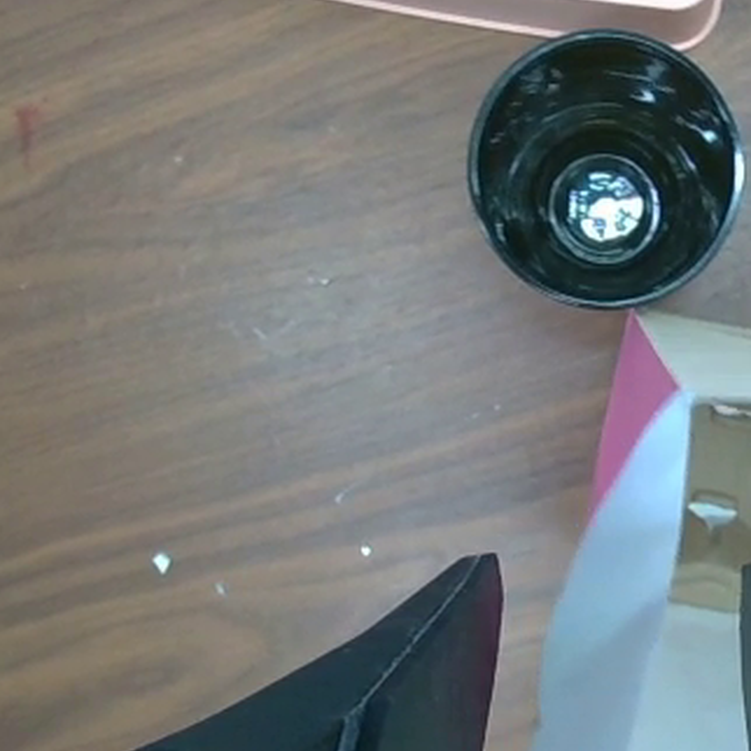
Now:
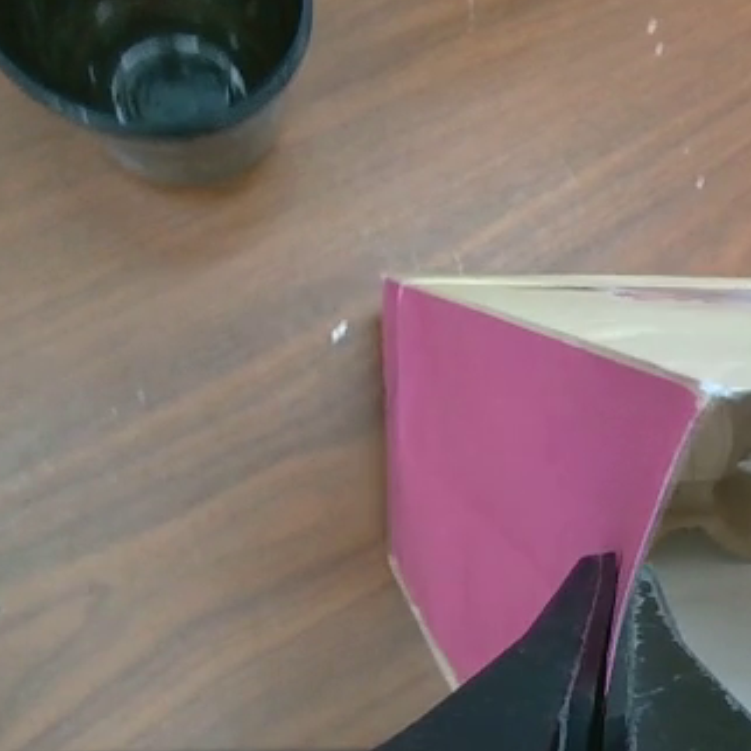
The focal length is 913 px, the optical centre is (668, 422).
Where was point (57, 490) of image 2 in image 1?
[424, 471]
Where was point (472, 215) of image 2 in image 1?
out of view
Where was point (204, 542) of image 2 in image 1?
[522, 535]
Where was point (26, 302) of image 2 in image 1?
[428, 315]
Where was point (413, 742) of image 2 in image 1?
on the gripper
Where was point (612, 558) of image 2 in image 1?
on the gripper
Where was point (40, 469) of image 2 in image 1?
[416, 452]
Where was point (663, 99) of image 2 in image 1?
out of view
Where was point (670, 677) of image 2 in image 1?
on the gripper
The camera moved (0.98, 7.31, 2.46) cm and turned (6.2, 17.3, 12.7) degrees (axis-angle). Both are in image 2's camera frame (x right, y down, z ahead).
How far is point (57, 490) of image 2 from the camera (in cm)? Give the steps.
In image 1: (424, 471)
Lens distortion: too large to triangulate
Depth by eye ≈ 31.8 cm
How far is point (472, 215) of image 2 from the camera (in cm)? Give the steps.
In image 1: out of view, so can't triangulate
Depth by eye ≈ 37.8 cm
